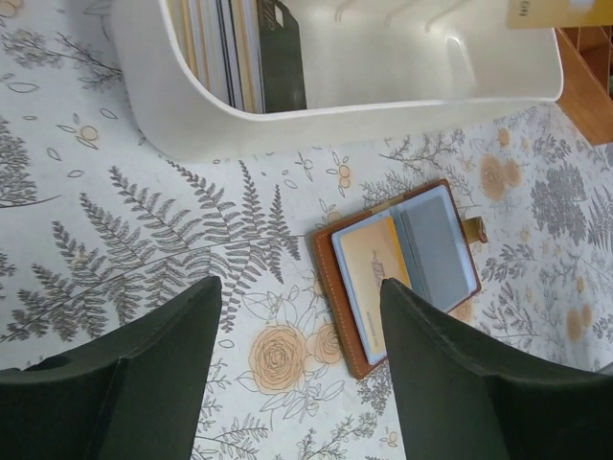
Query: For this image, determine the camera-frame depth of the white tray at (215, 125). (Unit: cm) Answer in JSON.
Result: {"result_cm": 16.7}
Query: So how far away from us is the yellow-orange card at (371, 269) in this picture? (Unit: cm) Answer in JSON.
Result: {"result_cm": 28.2}
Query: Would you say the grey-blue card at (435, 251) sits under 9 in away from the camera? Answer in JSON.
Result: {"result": false}
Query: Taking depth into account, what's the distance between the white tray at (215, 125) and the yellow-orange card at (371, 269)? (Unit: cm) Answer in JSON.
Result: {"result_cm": 15.7}
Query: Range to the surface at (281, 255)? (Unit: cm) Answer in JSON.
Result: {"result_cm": 25.4}
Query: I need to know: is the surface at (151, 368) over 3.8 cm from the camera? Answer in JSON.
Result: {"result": true}
